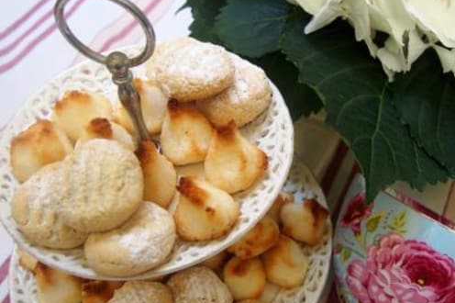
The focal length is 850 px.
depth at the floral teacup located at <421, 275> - 45cm
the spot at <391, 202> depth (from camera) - 45cm
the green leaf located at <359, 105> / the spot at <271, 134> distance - 5cm
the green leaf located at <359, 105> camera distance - 44cm
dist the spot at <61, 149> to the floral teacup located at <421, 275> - 20cm
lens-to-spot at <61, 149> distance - 42cm
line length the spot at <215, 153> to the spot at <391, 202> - 10cm
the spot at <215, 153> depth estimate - 42cm
